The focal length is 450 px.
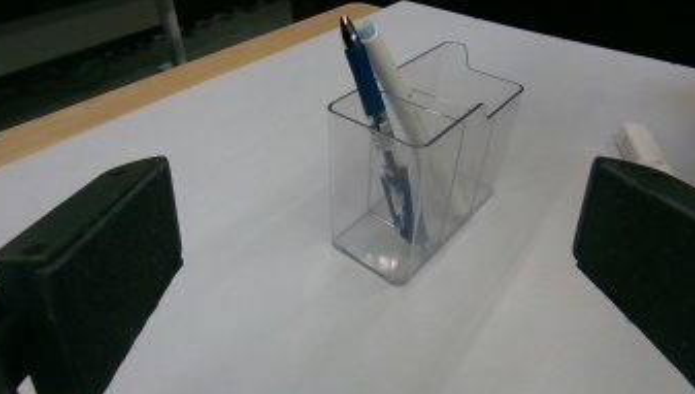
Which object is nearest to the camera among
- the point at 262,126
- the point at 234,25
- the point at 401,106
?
the point at 401,106

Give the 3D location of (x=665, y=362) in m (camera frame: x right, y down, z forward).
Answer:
(0.168, 0.088, 0.237)

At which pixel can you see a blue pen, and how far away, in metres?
(363, 71), 0.240 metres

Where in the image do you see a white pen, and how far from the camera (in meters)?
(392,73), 0.259 meters

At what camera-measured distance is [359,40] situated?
0.24 m

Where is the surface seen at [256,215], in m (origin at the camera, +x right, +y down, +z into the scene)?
(-0.065, 0.013, 0.322)

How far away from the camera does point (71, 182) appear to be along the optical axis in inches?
13.76

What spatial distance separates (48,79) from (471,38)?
2.02m

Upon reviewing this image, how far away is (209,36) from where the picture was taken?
2335 millimetres

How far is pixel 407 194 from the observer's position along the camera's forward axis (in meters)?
0.23

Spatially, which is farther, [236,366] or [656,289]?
[236,366]

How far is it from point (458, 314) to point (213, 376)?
13.9 centimetres

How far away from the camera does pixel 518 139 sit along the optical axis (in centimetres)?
40.1

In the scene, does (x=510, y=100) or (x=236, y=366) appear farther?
(x=510, y=100)

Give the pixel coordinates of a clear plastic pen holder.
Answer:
[427, 170]

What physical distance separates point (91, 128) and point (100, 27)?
1394 millimetres

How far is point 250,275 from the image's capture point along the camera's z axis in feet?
0.92

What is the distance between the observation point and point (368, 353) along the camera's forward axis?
24.0 cm

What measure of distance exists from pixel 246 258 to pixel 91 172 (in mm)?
169

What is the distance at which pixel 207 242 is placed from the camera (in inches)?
11.89
